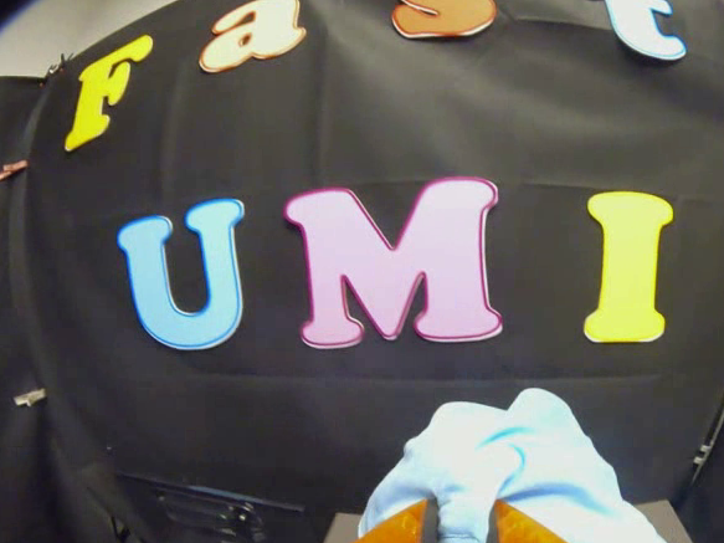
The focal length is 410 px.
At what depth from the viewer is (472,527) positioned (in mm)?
99

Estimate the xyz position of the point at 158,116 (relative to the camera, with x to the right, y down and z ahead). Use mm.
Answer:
(-472, -405, 756)

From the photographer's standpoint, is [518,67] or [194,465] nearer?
[518,67]

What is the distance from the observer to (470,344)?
0.660m

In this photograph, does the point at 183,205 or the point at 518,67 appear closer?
the point at 518,67

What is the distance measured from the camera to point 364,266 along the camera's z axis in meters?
0.688

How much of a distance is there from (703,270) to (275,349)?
0.821m

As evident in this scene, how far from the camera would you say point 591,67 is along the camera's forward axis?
574mm

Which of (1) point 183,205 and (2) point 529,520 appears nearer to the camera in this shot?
(2) point 529,520

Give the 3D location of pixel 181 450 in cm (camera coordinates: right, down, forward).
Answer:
(-45.9, 44.7, 81.6)

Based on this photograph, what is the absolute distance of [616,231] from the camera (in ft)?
1.938

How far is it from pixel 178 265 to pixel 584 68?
86.7cm

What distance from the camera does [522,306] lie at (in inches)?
25.02

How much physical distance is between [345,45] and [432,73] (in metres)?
0.187

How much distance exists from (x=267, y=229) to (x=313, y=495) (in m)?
0.627

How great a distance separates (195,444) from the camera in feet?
2.635

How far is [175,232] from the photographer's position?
2.495 ft

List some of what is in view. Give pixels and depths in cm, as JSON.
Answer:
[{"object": "pale blue cloth", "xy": [518, 469], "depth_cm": 12.8}]
